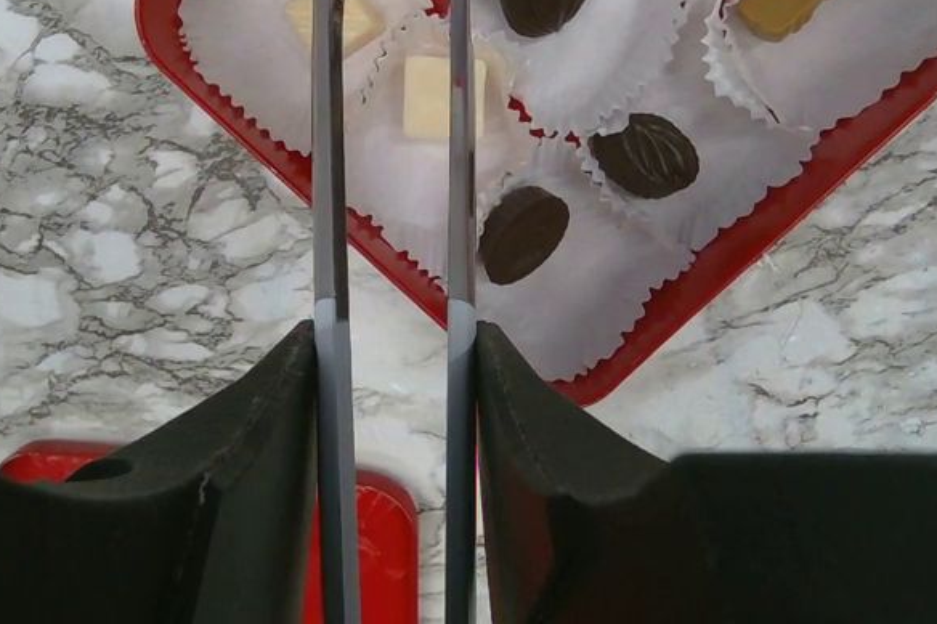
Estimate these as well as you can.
### Does the brown chocolate near (528, 218) fit in 2 centimeters of space side to side? Return JSON.
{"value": false}

### Planning a pinch grasp on the dark chocolate near (645, 158): how wide is it? Report lengths in centimeters. Return JSON.
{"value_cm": 2.8}

